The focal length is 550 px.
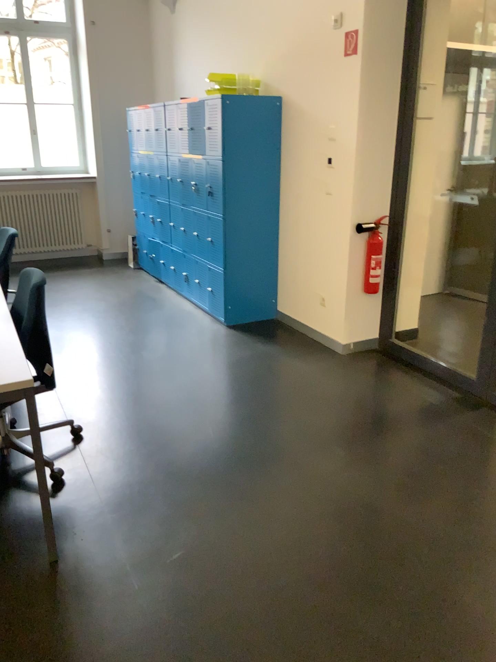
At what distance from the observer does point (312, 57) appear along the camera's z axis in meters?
3.65

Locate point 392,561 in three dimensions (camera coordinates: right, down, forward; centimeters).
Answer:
(53, 86, 200)

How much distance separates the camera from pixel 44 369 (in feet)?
7.00

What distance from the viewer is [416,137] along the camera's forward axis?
12.3 ft

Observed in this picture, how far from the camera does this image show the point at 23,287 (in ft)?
8.48

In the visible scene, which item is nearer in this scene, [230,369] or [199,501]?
[199,501]

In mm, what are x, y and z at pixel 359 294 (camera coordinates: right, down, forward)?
(791, -204, 3879)

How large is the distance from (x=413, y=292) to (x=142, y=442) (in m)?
2.42

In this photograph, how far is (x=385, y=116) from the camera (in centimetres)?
354

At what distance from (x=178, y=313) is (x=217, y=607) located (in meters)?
3.20

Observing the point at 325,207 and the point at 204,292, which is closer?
the point at 325,207

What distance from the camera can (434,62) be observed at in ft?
12.0

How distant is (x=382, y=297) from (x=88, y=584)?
279cm

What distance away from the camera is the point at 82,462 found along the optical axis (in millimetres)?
2582

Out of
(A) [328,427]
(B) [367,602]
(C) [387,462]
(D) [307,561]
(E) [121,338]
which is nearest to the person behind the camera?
(B) [367,602]

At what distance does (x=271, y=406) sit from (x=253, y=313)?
61.9 inches

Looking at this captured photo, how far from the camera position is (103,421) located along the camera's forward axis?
2955 mm

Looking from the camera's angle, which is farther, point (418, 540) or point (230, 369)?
point (230, 369)

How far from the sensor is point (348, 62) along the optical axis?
336cm

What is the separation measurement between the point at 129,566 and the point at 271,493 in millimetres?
676

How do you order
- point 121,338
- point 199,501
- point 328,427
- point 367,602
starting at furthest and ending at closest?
point 121,338 → point 328,427 → point 199,501 → point 367,602

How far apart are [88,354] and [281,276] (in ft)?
5.43

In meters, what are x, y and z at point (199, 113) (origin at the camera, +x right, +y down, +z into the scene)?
(-0.38, -1.66, 4.34)
